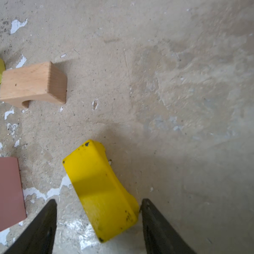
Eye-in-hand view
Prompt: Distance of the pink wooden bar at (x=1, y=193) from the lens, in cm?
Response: Roughly 11cm from the viewpoint.

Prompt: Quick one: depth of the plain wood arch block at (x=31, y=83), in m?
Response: Looks like 0.11m.

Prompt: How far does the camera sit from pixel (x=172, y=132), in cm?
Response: The depth is 12cm.

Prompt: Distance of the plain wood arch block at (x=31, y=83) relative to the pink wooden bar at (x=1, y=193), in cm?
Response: Just about 10cm.

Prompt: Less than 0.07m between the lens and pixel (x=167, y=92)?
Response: no

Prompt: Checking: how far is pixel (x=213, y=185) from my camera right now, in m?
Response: Close to 0.11m.

